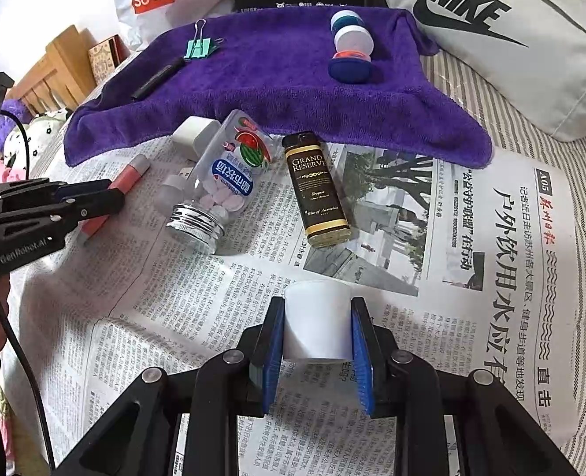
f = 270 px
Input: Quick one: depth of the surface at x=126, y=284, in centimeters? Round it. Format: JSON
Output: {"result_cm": 15}
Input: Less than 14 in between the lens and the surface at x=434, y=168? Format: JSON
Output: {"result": true}
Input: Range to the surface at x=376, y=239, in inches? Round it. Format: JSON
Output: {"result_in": 5}
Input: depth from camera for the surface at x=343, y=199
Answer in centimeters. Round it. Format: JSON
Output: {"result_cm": 15}
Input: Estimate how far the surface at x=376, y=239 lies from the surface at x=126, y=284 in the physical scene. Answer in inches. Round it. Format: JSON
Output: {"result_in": 6}
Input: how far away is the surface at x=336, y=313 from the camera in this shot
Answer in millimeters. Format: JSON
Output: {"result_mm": 98}
